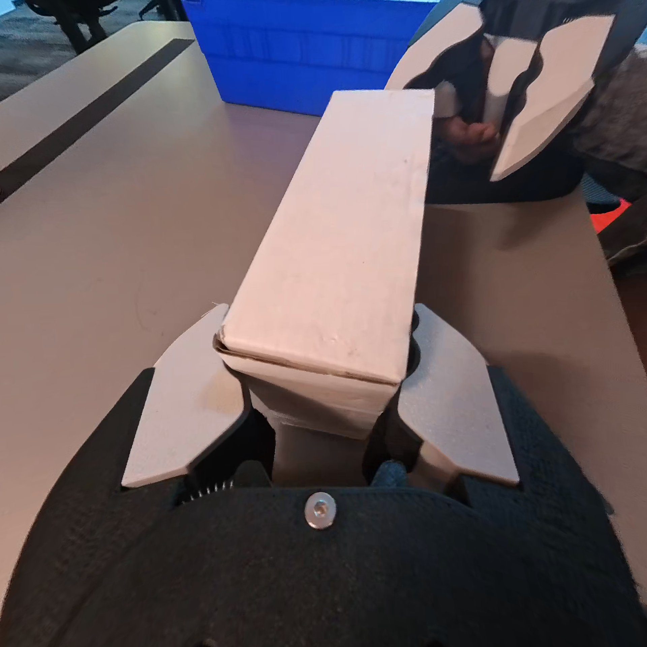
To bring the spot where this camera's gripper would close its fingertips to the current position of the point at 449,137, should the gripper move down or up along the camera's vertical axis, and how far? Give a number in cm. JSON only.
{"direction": "up", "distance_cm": 13.3}

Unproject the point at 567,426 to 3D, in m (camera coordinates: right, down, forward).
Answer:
(0.140, 0.059, 0.155)

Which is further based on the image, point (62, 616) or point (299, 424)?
point (299, 424)

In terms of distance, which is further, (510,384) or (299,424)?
(299,424)

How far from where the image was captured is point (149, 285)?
8.65 inches

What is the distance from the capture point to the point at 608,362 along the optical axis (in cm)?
17.2

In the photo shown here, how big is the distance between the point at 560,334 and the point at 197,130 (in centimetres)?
43.0

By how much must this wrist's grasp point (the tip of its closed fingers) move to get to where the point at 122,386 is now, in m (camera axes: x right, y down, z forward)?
(-0.132, 0.051, 0.035)

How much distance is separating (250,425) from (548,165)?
12.87 inches

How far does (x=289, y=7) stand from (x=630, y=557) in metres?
0.46

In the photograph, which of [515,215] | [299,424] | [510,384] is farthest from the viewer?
[515,215]

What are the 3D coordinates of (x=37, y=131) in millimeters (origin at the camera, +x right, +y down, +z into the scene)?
(-373, -250, 353)

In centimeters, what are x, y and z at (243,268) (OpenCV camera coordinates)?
(-6.6, -4.5, 22.5)

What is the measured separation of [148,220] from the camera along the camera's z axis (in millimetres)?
259

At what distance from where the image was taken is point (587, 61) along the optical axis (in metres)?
0.13

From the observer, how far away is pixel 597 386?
16.5 centimetres

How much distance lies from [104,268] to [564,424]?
1.145 ft

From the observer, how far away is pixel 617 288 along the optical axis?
9.72 inches

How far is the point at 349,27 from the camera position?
25.6 centimetres

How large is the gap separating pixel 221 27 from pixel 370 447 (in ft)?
1.42

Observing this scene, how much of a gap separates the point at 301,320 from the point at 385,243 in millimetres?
38

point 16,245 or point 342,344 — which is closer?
point 342,344

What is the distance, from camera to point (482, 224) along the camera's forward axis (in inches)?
9.36

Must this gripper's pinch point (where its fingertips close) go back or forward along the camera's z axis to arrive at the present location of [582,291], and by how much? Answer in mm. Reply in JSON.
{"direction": "forward", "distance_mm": 56}

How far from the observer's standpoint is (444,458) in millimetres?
62

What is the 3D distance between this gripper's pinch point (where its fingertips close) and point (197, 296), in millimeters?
121

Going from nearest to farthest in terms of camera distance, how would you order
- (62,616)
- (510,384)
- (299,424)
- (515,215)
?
(62,616)
(510,384)
(299,424)
(515,215)
